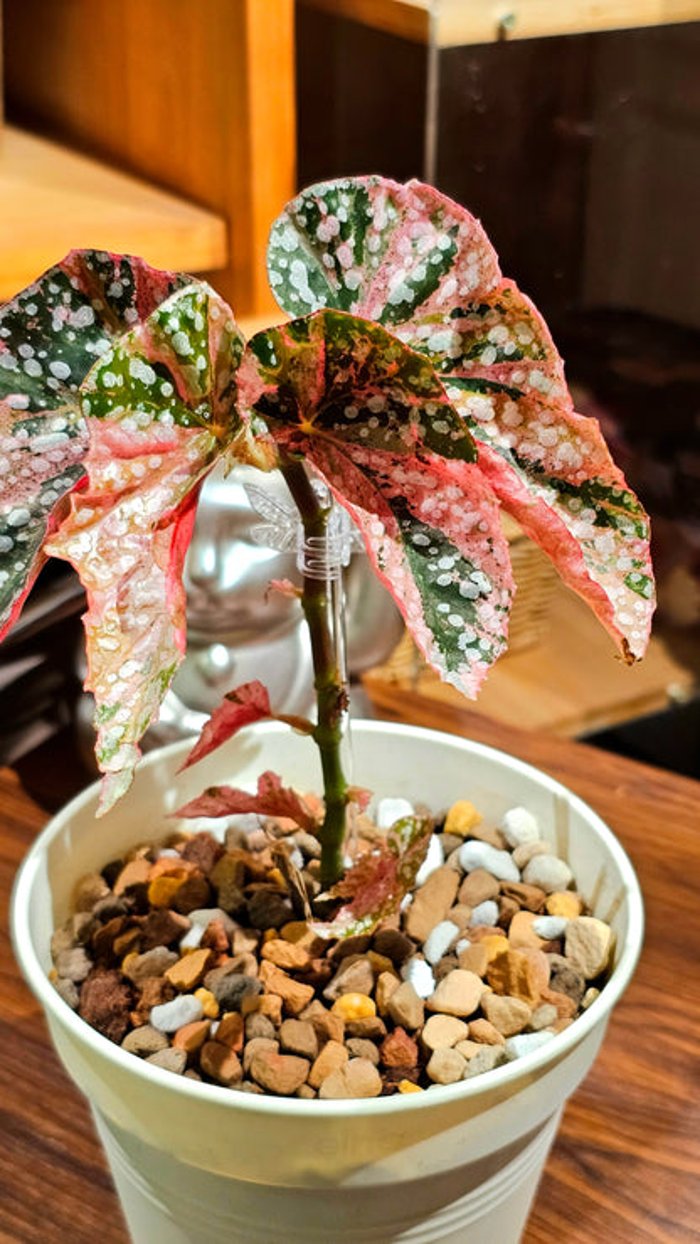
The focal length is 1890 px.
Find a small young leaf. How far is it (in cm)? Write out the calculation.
Position in the image: (256, 802)
Edge pixels: (179, 808), (312, 812)
Size in pixels = sqrt((312 - 179)**2 + (812 - 808)**2) = 133 px
Actual size ~ 3.1 cm
Distance = focal length * actual size / size in pixels = 1890 * 3.1 / 133 = 44.1 cm
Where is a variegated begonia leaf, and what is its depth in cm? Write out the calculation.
Position in the image: (143, 507)
Edge pixels: (103, 810), (184, 290)
Size in pixels = sqrt((184 - 103)**2 + (810 - 290)**2) = 526 px
Actual size ~ 9.8 cm
Distance = focal length * actual size / size in pixels = 1890 * 9.8 / 526 = 35.2 cm
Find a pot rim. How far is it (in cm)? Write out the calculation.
Position in the image: (334, 1108)
Edge pixels: (21, 967), (636, 951)
Size in pixels = sqrt((636 - 21)**2 + (967 - 951)**2) = 615 px
Actual size ~ 13.1 cm
Distance = focal length * actual size / size in pixels = 1890 * 13.1 / 615 = 40.3 cm
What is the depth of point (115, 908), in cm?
47.1
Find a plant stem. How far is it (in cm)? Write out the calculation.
Position in the image: (325, 669)
Edge pixels: (298, 460), (339, 877)
Size in pixels = sqrt((339 - 298)**2 + (877 - 460)**2) = 419 px
Actual size ~ 9.3 cm
Distance = focal length * actual size / size in pixels = 1890 * 9.3 / 419 = 41.9 cm
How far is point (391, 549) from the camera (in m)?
0.361
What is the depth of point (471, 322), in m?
0.377
